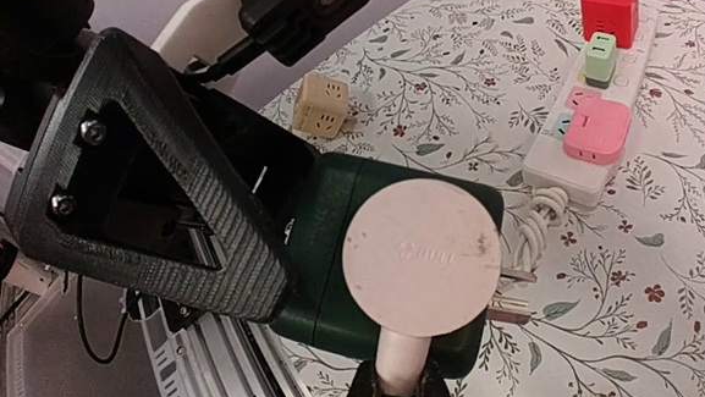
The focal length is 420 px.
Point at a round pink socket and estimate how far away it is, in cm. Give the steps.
Location: (422, 251)
Edge pixels: (343, 258), (500, 258)
Size in the image = 500 − 343 = 157 px
True size ≈ 3.4 cm
Depth = focal length × true size / size in the image = 420 × 3.4 / 157 = 9.1 cm
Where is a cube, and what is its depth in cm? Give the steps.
Location: (321, 103)
Edge pixels: (313, 133), (330, 78)
Size in the image = √((330 − 313)² + (133 − 78)²) = 58 px
True size ≈ 7.1 cm
Depth = focal length × true size / size in the image = 420 × 7.1 / 58 = 51.4 cm
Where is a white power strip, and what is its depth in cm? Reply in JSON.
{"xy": [550, 167], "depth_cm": 36.1}
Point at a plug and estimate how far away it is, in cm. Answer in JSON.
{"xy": [595, 137], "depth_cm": 34.2}
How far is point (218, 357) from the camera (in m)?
0.385
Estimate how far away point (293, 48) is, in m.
0.160
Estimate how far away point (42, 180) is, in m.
0.081
